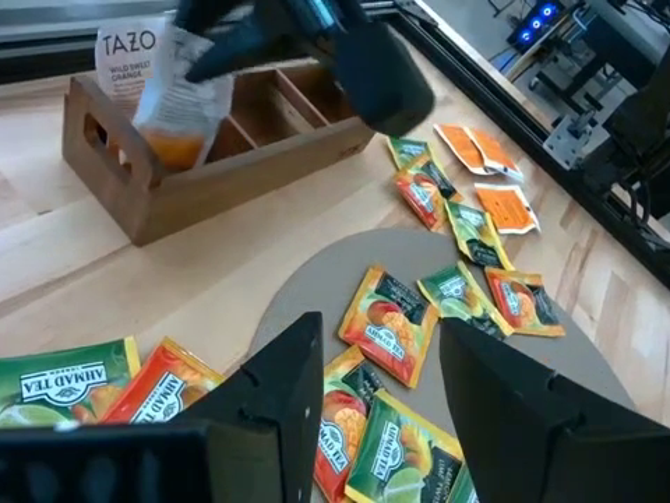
To place a cup beside the wooden caddy on the side away from the orange tea sachet at x=391, y=319, should it go left or right of the wooden caddy in the image?
left
From the camera, which is not to the right of the other, the orange tea sachet at x=391, y=319 or the wooden caddy?
the wooden caddy
Plotting raw top-origin pixel (x, y) centers on a standard y-up chart, which point sits nearer the chart's top, the orange tea sachet at x=391, y=319 or the wooden caddy?
the orange tea sachet
